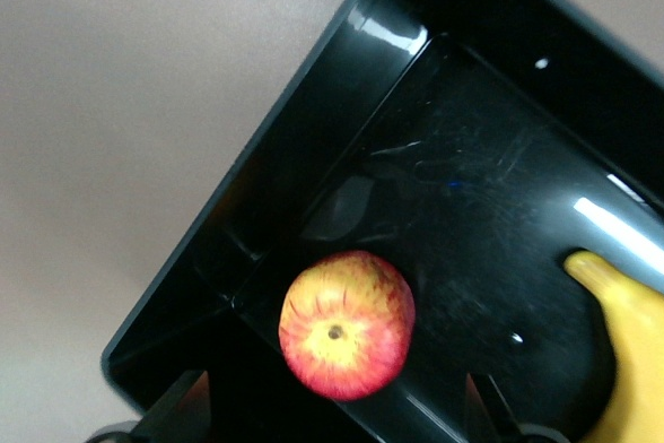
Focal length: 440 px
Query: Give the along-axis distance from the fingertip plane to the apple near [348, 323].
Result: Approximately 4.1 cm.
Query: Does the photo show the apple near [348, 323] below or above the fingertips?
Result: Above.
